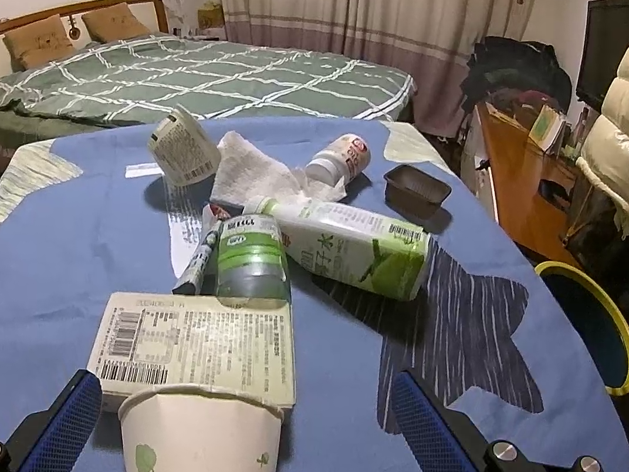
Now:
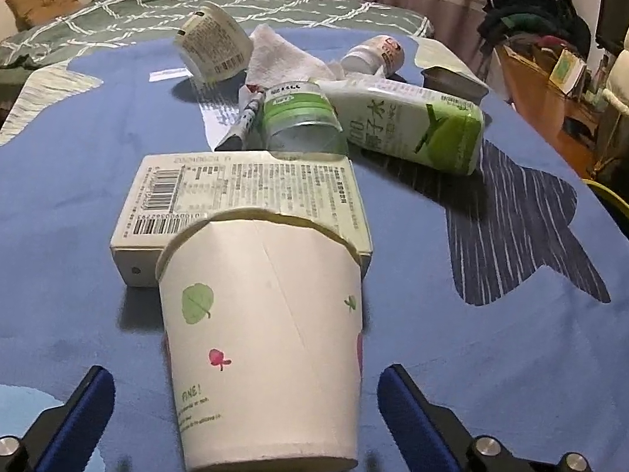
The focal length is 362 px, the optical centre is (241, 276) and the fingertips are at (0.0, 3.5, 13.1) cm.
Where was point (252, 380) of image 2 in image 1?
out of view
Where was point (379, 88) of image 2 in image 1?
[331, 219]
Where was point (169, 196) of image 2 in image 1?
[130, 342]
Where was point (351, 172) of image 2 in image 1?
[289, 321]
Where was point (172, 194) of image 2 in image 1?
[133, 340]
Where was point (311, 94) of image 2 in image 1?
[263, 233]
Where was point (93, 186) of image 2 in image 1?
[69, 304]
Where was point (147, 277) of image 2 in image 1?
[113, 410]
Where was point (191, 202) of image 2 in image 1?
[148, 352]
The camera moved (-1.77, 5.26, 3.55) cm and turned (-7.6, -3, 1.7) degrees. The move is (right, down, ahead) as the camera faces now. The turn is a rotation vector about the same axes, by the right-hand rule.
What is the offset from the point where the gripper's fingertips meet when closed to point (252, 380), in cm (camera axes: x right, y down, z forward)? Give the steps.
In image 1: out of view, so can't triangulate
Estimated depth ≈ 9.3 cm
Right of the camera = (x − centre x) × depth ÷ focal length = (252 − 241) × 9.3 ÷ 362 = 0.3 cm
Down from the camera = (y − centre y) × depth ÷ focal length = (380 − 276) × 9.3 ÷ 362 = 2.7 cm
From the fingertips = (right, down, depth) − fingertips = (0.3, 2.7, 9.3) − (0.0, 3.5, 13.1) = (0.3, -0.8, -3.8) cm
Between the fingers? maybe
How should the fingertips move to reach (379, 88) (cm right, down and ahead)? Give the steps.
In image 1: (331, 219)
Lens distortion: too large to triangulate
Estimated depth ≈ 21.1 cm
Right of the camera ≈ 9.5 cm
Down from the camera ≈ -12.9 cm
From the fingertips = (right, down, depth) − fingertips = (9.5, -12.9, 21.1) − (0.0, 3.5, 13.1) = (9.5, -16.4, 8.0) cm
Between the fingers? no
